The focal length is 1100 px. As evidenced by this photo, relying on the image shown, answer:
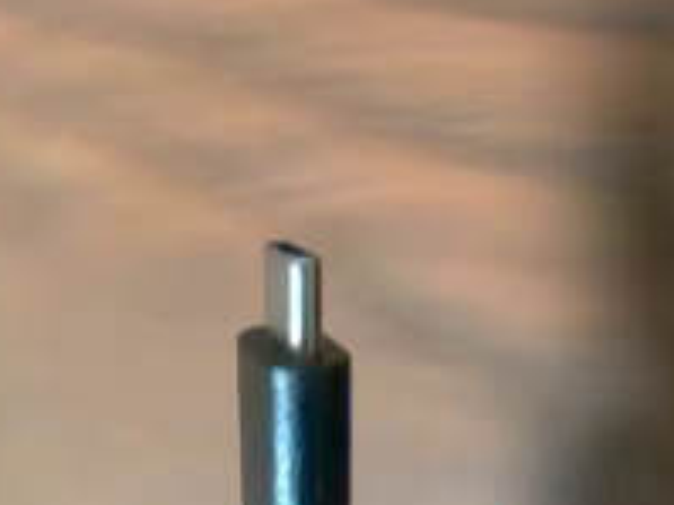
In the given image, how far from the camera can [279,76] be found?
13.4 centimetres

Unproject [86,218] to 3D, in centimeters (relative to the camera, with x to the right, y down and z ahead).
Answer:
(-4.0, -0.5, 17.3)

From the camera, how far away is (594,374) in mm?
104

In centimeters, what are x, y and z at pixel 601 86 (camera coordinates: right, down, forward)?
(2.3, -1.4, 10.1)

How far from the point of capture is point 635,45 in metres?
0.098

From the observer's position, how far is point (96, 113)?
16.8 centimetres

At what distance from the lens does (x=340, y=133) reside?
0.127m

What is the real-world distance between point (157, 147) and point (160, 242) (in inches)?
0.53

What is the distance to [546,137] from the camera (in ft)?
0.347

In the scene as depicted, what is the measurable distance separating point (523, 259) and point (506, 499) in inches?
0.99

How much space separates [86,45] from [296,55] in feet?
0.164

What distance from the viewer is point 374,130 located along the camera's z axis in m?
0.123

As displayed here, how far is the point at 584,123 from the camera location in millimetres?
103

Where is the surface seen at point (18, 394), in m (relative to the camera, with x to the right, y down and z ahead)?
(-0.060, 0.027, 0.201)

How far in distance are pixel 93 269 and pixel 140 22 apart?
41mm

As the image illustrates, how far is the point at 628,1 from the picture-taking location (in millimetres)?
98

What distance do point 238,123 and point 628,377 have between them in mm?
62
